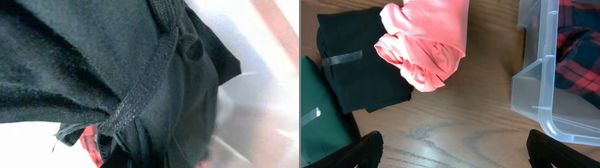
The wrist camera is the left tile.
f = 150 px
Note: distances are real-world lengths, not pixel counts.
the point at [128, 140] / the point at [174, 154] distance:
0.02 m
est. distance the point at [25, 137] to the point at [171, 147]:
0.27 m
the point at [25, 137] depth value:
0.24 m
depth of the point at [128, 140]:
0.07 m
